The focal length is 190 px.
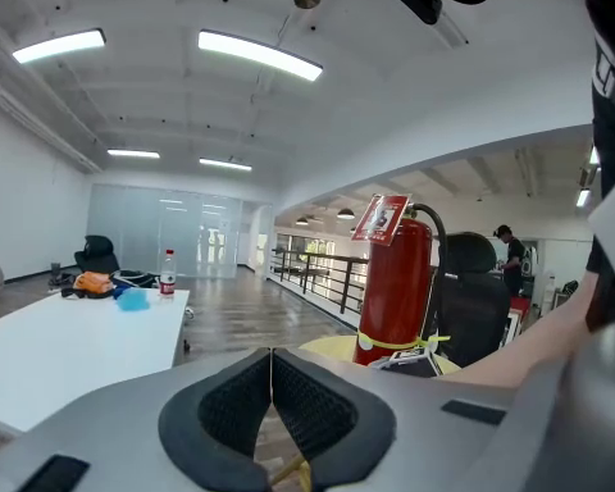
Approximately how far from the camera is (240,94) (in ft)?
9.627

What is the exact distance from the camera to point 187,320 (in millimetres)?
2100

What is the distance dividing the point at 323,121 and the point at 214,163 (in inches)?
100.76

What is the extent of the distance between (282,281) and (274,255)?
2.776 feet

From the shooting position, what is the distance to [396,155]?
2414mm

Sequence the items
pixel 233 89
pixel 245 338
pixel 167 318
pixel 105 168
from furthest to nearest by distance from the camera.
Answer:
pixel 105 168
pixel 233 89
pixel 245 338
pixel 167 318

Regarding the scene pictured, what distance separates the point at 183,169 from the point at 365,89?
4.778 metres

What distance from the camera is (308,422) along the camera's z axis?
0.072m

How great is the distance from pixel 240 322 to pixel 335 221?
14.099 feet

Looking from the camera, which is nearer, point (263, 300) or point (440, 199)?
point (263, 300)

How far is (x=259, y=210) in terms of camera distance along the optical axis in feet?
19.506

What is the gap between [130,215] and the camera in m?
3.795

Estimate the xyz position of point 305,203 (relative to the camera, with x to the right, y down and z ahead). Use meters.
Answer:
(-0.031, -1.004, 4.502)

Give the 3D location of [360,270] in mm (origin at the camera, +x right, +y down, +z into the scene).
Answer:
(929, 427, 3368)

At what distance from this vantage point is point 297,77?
102.84 inches

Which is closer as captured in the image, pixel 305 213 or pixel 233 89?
pixel 233 89

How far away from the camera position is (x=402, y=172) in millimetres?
2476

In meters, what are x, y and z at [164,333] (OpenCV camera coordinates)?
(-0.413, 0.263, 0.441)

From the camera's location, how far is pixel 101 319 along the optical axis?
38.7 cm

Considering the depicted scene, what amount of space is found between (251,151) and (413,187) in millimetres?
4356

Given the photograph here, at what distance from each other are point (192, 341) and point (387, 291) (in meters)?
2.058

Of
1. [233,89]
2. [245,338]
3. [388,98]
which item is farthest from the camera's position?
[233,89]
